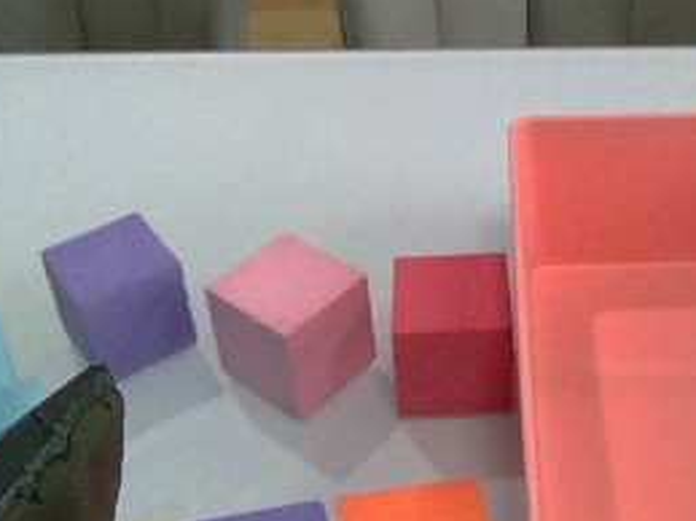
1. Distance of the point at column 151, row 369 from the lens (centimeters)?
63 centimeters
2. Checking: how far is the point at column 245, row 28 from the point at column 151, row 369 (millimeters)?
660 millimeters
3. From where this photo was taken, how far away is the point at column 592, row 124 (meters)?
0.59 meters
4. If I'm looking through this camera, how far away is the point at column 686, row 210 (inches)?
24 inches
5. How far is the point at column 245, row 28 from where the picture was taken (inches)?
47 inches
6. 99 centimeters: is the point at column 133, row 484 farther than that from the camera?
No
